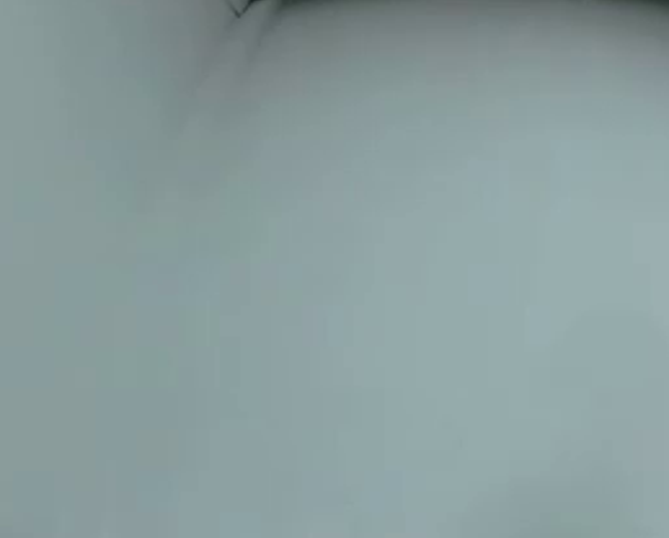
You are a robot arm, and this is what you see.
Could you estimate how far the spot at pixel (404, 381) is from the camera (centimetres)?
about 90.2 centimetres

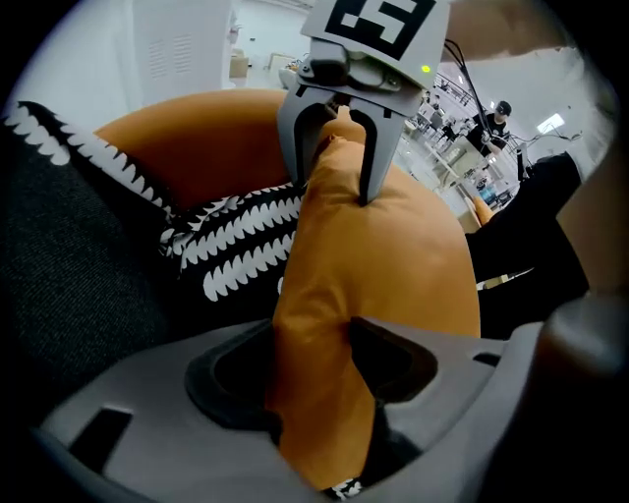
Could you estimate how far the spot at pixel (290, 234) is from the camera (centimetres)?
about 25.0 centimetres

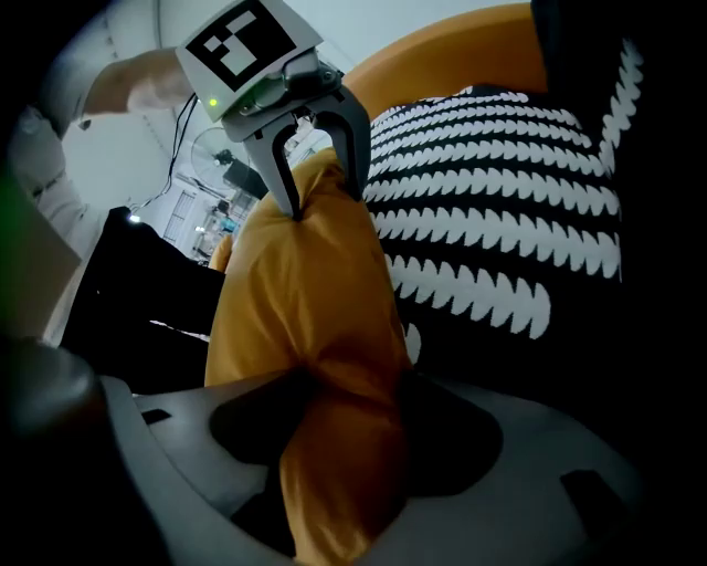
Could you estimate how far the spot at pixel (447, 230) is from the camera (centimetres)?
about 15.6 centimetres

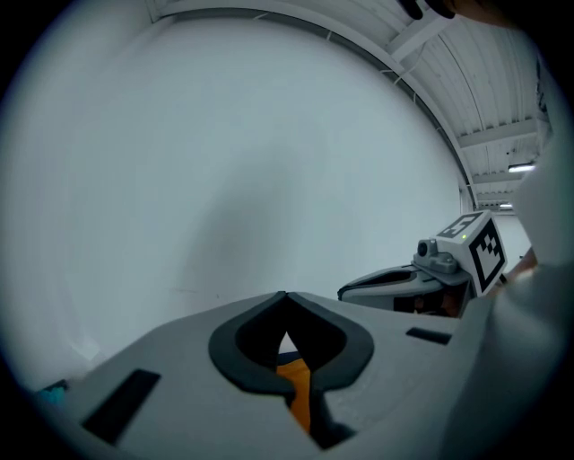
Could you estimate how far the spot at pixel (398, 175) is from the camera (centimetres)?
about 66.0 centimetres

